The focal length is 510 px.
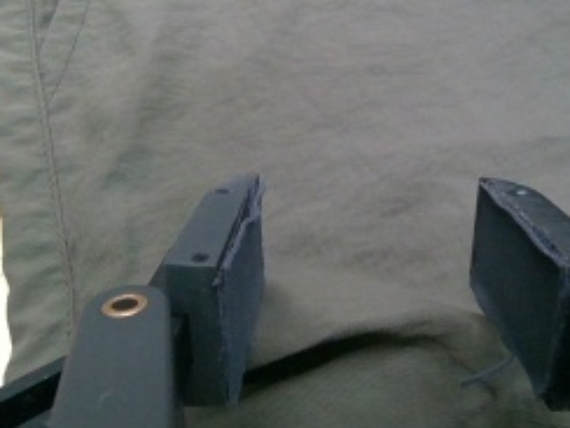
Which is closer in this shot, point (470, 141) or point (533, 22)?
point (470, 141)

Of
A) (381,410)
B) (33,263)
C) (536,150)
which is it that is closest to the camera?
(381,410)

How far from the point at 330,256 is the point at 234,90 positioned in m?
0.057

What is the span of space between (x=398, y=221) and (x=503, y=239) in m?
0.046

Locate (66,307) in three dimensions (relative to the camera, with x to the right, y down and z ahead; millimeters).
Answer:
(-48, 21, 118)

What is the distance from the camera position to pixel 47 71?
14.5cm

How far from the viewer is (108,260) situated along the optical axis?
123mm

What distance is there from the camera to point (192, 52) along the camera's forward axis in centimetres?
15.1

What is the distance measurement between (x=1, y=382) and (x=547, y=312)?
0.348 ft

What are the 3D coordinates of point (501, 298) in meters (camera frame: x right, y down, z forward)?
(0.038, 0.015, 0.087)

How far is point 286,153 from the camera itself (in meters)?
0.138

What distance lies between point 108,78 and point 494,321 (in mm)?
118

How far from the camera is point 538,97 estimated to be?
15.1cm

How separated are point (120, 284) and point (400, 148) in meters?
0.081

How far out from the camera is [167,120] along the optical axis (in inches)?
5.52

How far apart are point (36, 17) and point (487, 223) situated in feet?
0.462

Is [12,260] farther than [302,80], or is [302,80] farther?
[302,80]

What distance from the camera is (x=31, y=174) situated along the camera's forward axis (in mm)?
131

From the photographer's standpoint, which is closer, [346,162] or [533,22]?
[346,162]

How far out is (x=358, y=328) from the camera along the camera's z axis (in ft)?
0.322

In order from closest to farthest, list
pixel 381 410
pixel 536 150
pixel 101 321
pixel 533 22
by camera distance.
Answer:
pixel 101 321
pixel 381 410
pixel 536 150
pixel 533 22

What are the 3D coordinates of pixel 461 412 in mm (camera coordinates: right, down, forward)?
(33, 37, 93)

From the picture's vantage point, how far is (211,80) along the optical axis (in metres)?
0.147
